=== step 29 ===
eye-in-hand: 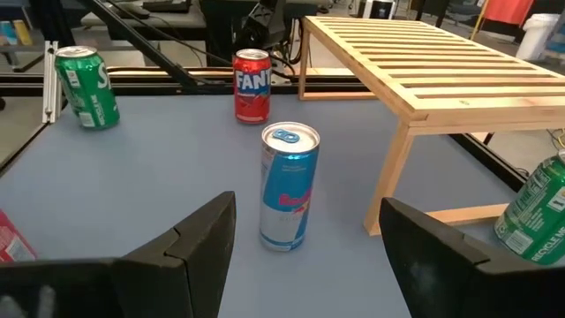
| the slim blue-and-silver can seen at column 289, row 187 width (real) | 4.8cm. |
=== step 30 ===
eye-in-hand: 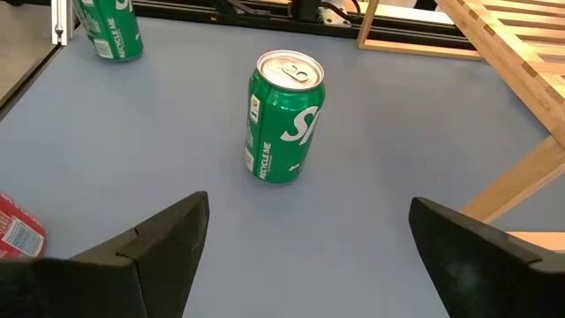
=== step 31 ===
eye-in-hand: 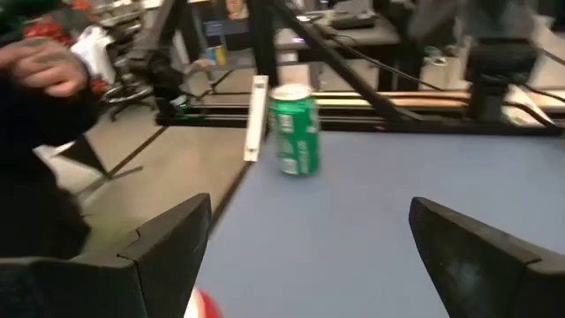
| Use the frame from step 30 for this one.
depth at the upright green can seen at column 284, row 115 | 22.7cm. |
